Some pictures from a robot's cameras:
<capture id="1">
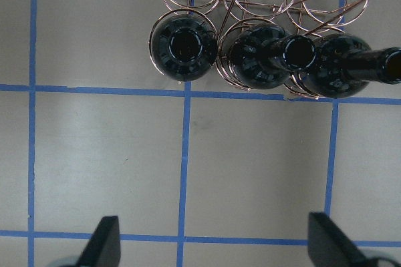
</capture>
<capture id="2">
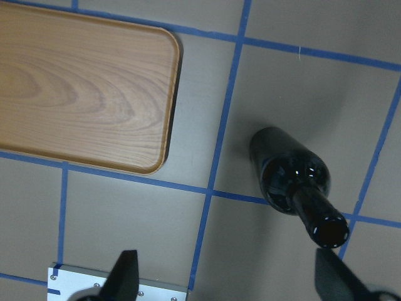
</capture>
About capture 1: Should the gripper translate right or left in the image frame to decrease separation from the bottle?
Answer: Right.
